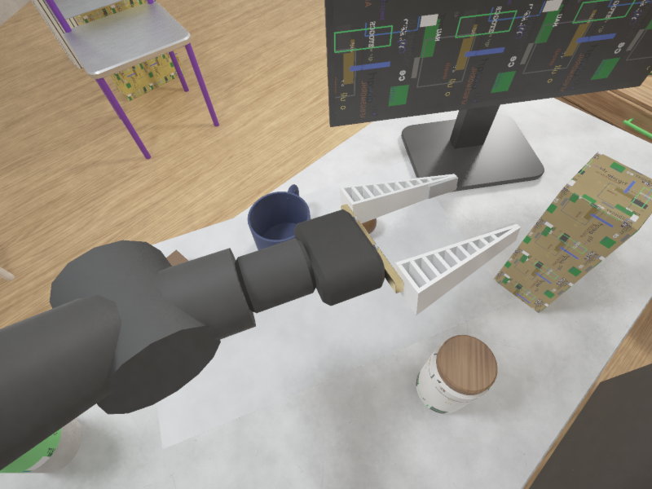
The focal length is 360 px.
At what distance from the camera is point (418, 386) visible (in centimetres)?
44.0

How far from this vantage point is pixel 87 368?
17.6 centimetres

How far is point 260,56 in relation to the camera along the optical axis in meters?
2.24

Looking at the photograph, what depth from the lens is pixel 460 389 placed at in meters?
0.34

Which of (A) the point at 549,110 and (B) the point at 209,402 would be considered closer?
(B) the point at 209,402

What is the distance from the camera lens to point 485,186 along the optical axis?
62.0 centimetres

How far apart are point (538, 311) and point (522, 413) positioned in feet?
0.46

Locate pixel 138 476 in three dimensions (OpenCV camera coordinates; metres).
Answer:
(-0.215, 0.266, 0.419)

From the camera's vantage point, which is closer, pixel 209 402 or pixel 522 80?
pixel 209 402

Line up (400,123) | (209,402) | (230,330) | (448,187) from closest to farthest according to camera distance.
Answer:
(230,330), (448,187), (209,402), (400,123)

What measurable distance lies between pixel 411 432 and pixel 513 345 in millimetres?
178

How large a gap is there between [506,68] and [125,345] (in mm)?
584

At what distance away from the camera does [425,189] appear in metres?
0.30

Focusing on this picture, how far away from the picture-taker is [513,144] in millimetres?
663

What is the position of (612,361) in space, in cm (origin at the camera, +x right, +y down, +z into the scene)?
(94.4, 38.5, 120.2)

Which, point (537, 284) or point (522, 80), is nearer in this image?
point (537, 284)

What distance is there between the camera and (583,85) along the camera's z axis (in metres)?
0.57

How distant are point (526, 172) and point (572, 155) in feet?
0.36

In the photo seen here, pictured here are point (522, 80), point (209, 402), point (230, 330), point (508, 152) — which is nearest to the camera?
point (230, 330)

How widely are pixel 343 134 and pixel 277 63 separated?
74.5 cm

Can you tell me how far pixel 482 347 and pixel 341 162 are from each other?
1.380 ft

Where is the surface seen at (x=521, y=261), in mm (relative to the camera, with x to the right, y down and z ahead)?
(249, 21, 466)

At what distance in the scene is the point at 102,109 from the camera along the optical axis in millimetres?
2028
